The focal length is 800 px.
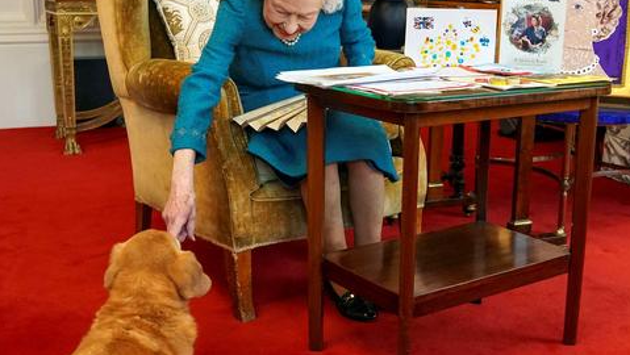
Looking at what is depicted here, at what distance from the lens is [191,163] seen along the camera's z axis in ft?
6.08

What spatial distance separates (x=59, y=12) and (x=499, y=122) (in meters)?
2.70

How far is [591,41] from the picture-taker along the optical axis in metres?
2.61

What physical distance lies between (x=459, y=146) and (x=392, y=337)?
4.65ft

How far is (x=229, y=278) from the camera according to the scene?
2217mm

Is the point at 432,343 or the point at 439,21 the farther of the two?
the point at 439,21

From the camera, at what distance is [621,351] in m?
2.07

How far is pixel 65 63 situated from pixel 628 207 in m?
2.82

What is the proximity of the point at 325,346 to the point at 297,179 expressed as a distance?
440 millimetres

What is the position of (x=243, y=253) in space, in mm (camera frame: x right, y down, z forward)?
(-190, 203, 2161)

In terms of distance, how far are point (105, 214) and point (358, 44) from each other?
137cm

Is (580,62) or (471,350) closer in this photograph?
(471,350)

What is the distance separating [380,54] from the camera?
261 centimetres

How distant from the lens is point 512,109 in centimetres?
175

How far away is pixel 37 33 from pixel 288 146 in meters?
3.13

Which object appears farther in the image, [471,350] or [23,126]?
[23,126]

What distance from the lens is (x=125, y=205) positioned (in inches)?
130

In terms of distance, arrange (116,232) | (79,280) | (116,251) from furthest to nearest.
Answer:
(116,232)
(79,280)
(116,251)

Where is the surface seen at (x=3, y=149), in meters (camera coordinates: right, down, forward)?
(-1.65, -0.15, 4.26)

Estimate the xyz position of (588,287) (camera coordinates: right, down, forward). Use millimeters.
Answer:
(851, 342, 2506)

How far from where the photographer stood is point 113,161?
4.06 metres

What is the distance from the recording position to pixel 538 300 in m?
2.39

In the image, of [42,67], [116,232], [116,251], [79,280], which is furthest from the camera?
[42,67]
